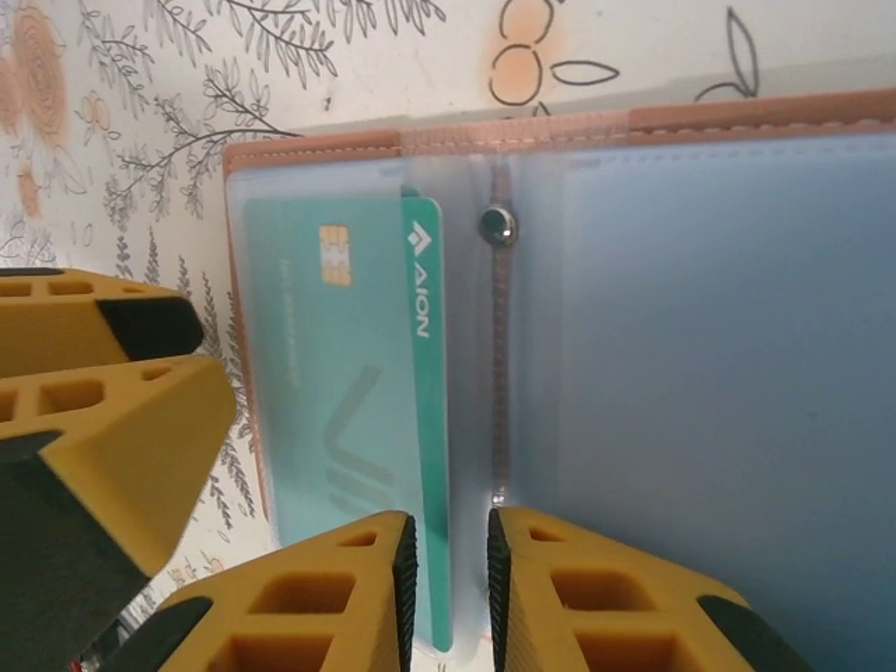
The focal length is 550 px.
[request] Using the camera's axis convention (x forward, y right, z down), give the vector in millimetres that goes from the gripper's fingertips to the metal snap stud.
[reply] (-4, 7, -52)
